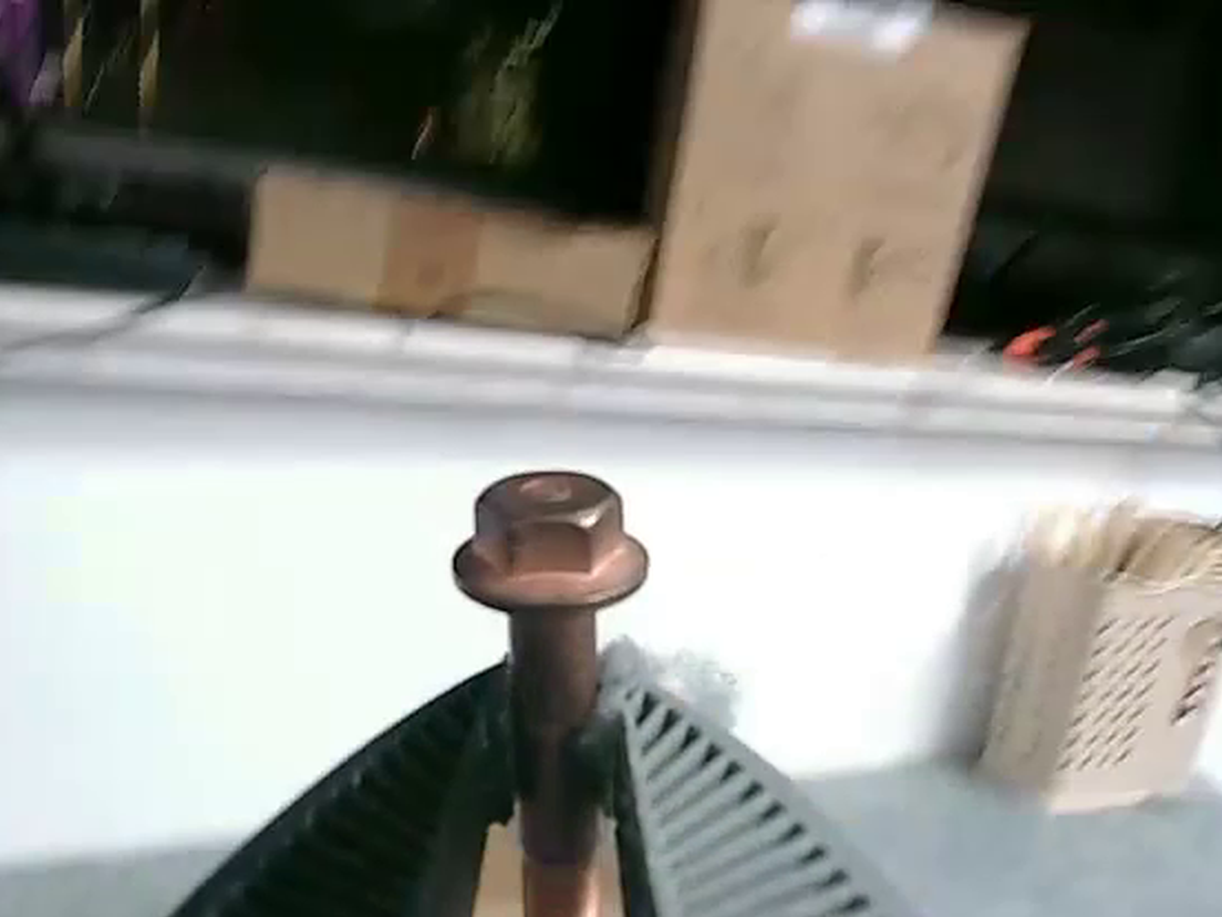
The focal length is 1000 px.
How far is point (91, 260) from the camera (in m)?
0.458
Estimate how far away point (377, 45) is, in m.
0.517
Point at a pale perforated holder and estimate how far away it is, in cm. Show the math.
Pixel: (1114, 661)
Edge pixels: (1080, 811), (1150, 515)
Span in the image = √((1150 − 1080)² + (811 − 515)²) = 304 px
True span ≈ 19.1 cm
Depth = focal length × true span ÷ span in the image = 1000 × 19.1 ÷ 304 = 62.8 cm
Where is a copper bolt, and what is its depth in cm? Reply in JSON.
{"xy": [552, 667], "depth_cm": 11.7}
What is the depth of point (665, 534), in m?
0.553
